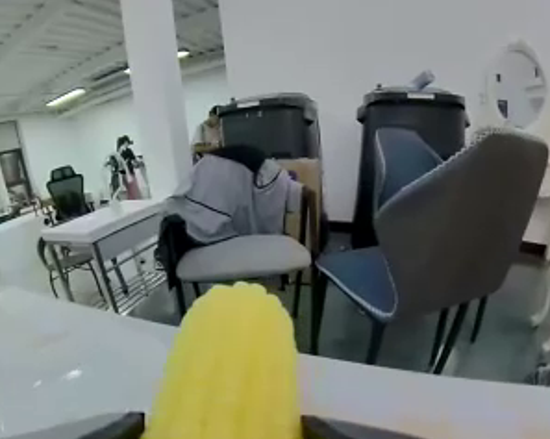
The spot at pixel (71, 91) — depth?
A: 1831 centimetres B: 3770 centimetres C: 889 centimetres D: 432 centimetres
D: 432 centimetres
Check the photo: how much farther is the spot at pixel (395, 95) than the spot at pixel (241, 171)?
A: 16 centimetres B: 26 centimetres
B: 26 centimetres
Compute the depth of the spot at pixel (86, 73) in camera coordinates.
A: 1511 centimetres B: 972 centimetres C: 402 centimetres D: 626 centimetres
C: 402 centimetres
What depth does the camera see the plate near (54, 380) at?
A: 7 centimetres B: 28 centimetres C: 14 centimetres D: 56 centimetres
C: 14 centimetres
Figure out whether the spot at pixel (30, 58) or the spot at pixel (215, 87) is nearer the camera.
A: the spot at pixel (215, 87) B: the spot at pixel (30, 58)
B: the spot at pixel (30, 58)
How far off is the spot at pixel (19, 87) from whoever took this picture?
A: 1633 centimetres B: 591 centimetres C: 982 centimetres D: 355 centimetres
D: 355 centimetres
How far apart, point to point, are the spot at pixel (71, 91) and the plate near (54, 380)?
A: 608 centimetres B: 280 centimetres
A: 608 centimetres
